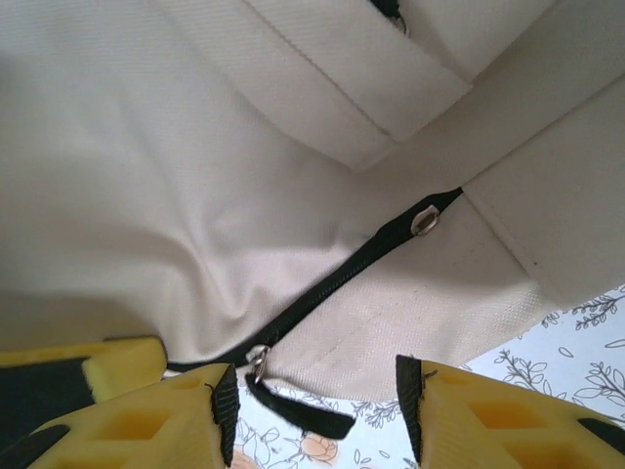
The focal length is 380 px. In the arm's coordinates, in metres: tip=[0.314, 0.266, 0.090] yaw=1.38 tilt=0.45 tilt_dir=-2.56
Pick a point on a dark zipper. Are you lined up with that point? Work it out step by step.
Dark zipper: at (332, 278)
Where the gripper would land: (358, 319)
Error right in the picture ≈ -0.010 m
Error up in the picture ≈ 0.014 m
Picture right, in the arm's axes = (cos(yaw), sin(yaw)) = (cos(1.38), sin(1.38)) = (0.190, 0.982)
Picture up, in the arm's axes = (-sin(yaw), cos(yaw)) = (-0.982, 0.190)
Move = error right · picture right + error up · picture up = -0.010 · (0.190, 0.982) + 0.014 · (-0.982, 0.190) = (-0.016, -0.007) m
Target = tip + move = (0.314, 0.266) + (-0.016, -0.007) = (0.298, 0.259) m
Length of the move = √((-0.016)² + (-0.007)²) = 0.017 m
Lined up (within 0.02 m)? 0.017 < 0.02, so yes
